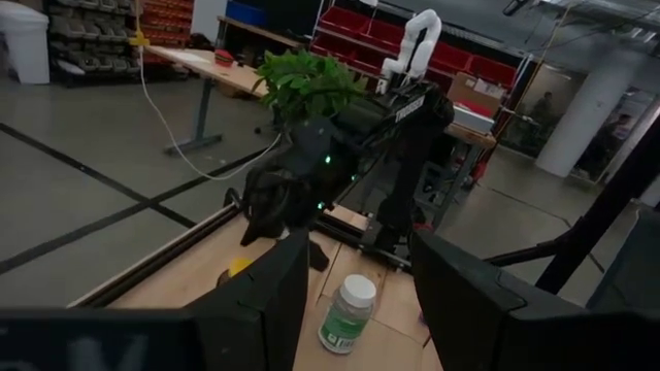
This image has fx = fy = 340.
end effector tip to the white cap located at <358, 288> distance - 38.8 cm.
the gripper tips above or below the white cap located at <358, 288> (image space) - Above.
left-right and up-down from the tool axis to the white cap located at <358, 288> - Right by 2.6 cm; down by 24.1 cm.
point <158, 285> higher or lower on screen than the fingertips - Lower.
